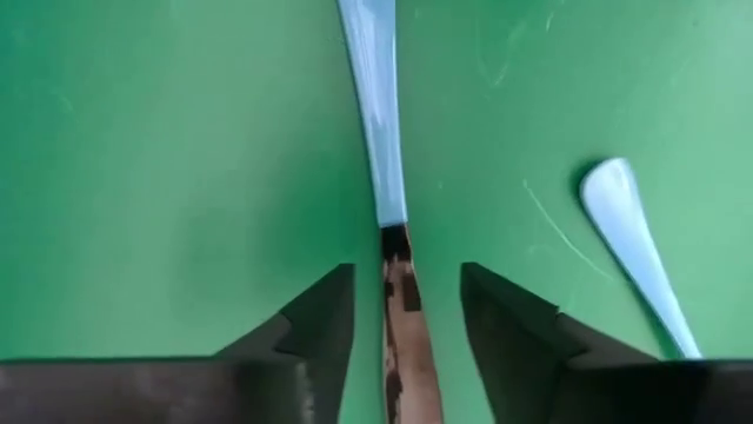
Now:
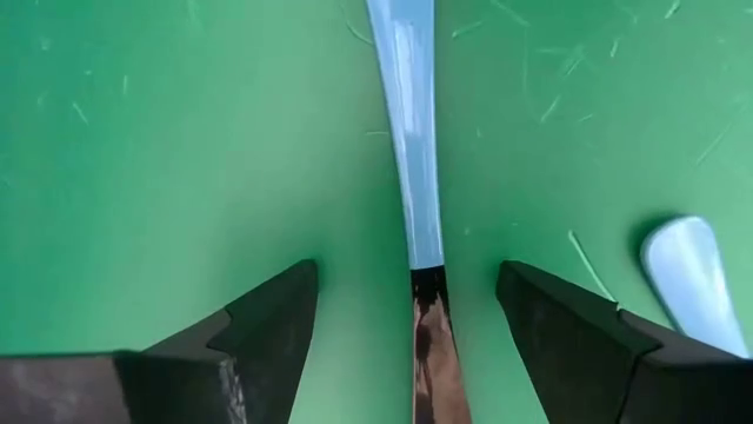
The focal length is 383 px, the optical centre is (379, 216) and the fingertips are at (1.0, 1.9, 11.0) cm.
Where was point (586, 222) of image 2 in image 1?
[533, 169]
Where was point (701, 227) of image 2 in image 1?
[622, 168]
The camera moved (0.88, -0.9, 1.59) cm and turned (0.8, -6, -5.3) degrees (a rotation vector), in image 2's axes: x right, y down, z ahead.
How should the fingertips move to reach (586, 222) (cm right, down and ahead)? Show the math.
Same point in image 1: (533, 169)
Lens distortion: small
Without the rotation = (533, 169) rotated by (-0.8, 6, 5.3) degrees = (585, 189)
Disparity in y = 189 - 222 = -33 px
Pixels from centre = 189 - 216 = -27 px
Depth = (focal length · move down - pixels from centre · move ahead) / disparity = (383 · (-0.9) - (-27) · 1.59) / (-33) = (-344.7 - (-42.93)) / (-33) = -301.77 / (-33) = 9.1 cm
Right of the camera = (x - centre x) · depth / focal length = (586 - 379) · 9.1 / 383 = 4.9 cm
Down from the camera = (y - centre y) · depth / focal length = (222 - 216) · 9.1 / 383 = 0.1 cm
From the fingertips = (right, down, depth) - fingertips = (4.9, 0.1, 9.1) - (1.0, 1.9, 11.0) = (3.9, -1.8, -1.9) cm
Between the fingers? no
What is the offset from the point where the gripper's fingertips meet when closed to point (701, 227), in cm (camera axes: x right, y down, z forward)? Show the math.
Same point in image 1: (622, 168)
Lens distortion: small
Without the rotation = (622, 168) rotated by (-0.8, 6, 5.3) degrees = (686, 196)
Disparity in y = 196 - 227 = -31 px
Pixels from centre = 196 - 216 = -20 px
Depth = (focal length · move down - pixels from centre · move ahead) / disparity = (383 · (-0.9) - (-20) · 1.59) / (-31) = (-344.7 - (-31.8)) / (-31) = -312.9 / (-31) = 10.1 cm
Right of the camera = (x - centre x) · depth / focal length = (701 - 379) · 10.1 / 383 = 8.5 cm
Down from the camera = (y - centre y) · depth / focal length = (227 - 216) · 10.1 / 383 = 0.3 cm
From the fingertips = (right, down, depth) - fingertips = (8.5, 0.3, 10.1) - (1.0, 1.9, 11.0) = (7.5, -1.6, -0.9) cm
Between the fingers? no
